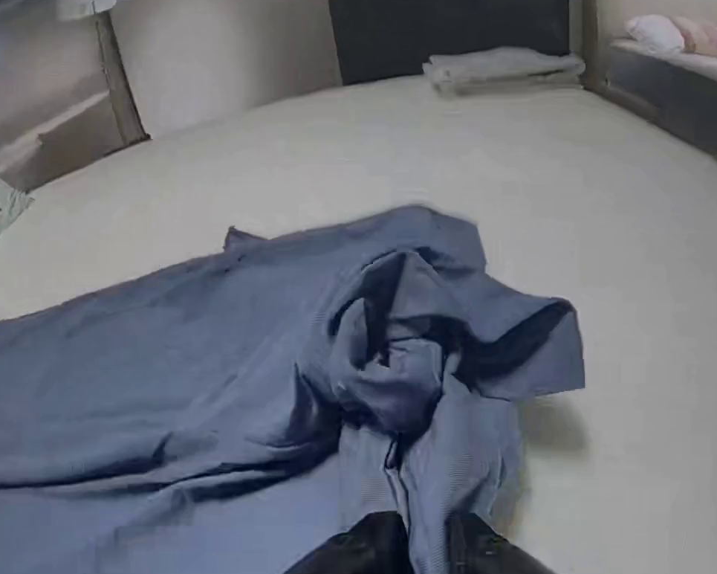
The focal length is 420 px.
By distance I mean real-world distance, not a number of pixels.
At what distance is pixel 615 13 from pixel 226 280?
271.4 centimetres

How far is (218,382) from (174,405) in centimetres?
3.0

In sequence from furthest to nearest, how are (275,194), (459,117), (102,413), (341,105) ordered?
(341,105) → (459,117) → (275,194) → (102,413)

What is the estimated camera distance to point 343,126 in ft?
2.26

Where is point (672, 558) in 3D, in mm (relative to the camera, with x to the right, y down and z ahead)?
(128, 112, 116)

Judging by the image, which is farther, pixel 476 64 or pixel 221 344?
pixel 476 64

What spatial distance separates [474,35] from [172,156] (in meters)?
2.18

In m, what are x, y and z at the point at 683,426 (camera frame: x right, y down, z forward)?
(0.164, 0.068, 0.162)

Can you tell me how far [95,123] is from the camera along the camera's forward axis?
2050 mm

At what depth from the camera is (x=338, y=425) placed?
180 millimetres

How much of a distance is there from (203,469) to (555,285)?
242mm

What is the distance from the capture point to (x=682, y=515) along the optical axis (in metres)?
0.13

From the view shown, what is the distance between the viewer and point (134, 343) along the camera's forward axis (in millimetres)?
285

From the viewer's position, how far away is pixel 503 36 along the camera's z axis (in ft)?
7.36

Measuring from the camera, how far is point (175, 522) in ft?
0.55

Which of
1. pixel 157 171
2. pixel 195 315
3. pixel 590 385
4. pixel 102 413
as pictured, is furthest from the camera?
pixel 157 171

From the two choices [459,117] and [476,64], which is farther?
[476,64]

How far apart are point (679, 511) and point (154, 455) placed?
0.846ft

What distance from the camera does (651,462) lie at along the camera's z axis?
15.3 centimetres

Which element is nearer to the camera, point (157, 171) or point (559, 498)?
point (559, 498)

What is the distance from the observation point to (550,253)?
0.30m

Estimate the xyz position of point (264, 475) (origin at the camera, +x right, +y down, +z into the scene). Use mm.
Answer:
(-45, 83, 176)

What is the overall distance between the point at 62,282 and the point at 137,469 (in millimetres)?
386
